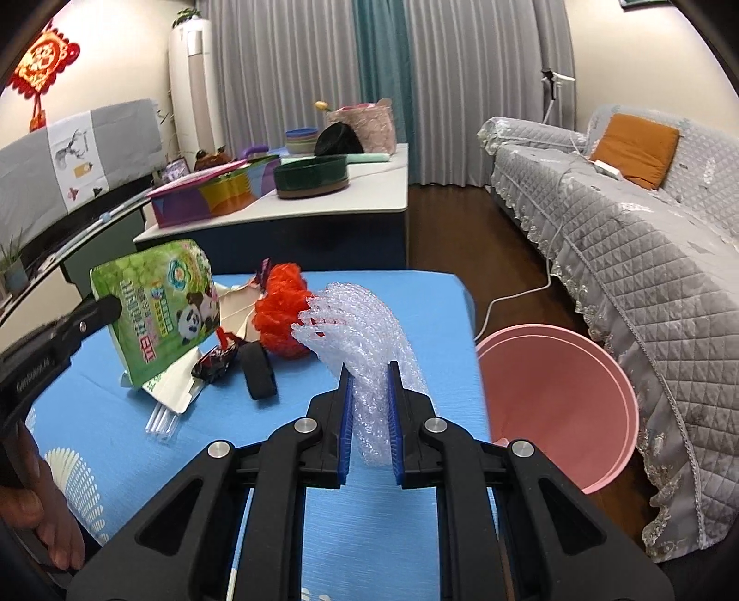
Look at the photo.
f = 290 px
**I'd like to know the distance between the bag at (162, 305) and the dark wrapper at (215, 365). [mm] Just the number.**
107

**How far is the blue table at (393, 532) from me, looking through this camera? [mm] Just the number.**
154

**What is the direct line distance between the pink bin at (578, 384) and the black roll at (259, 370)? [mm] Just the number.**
430

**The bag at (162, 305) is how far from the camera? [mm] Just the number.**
176

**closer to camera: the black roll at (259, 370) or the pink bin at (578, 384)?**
black roll

